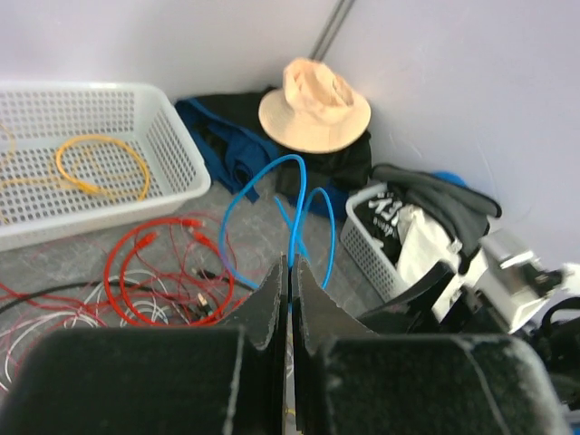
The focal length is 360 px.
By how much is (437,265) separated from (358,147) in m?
0.537

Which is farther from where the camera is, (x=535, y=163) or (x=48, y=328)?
(x=535, y=163)

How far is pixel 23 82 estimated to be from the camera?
21.36 inches

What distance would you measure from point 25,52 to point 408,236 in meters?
0.701

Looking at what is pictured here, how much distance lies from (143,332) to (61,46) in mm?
679

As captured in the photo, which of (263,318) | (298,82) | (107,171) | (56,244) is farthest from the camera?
(298,82)

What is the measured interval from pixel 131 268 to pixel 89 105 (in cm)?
30.2

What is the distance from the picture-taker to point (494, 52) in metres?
0.654

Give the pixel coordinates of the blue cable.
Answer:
[302, 178]

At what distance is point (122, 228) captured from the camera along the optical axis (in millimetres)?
587

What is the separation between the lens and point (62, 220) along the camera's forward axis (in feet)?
1.470

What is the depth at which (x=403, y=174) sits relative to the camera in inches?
29.80

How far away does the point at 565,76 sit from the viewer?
59.3 centimetres

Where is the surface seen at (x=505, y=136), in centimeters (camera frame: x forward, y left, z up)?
(68.4, -40.8, 16.0)

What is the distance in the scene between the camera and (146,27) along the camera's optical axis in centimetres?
60.2

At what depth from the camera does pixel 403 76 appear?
79.2 cm

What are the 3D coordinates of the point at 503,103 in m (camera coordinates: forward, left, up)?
(0.670, -0.397, 0.219)

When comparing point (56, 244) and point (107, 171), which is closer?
point (56, 244)
